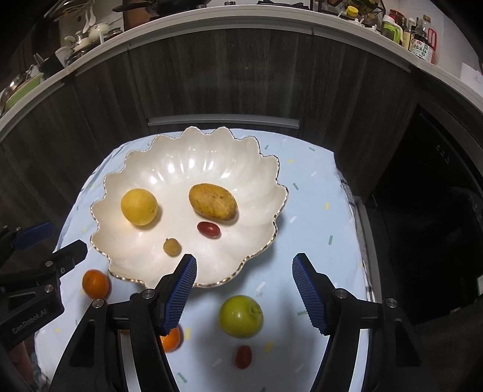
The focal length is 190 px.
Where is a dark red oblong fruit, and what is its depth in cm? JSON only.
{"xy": [208, 229], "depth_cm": 24.4}
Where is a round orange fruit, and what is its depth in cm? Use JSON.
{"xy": [94, 281], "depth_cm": 18.0}
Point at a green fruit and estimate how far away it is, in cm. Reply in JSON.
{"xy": [240, 319], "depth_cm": 15.9}
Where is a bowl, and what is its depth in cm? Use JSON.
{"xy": [175, 163], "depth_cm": 31.9}
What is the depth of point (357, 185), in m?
0.746
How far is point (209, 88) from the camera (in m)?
0.507
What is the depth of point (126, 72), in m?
0.431
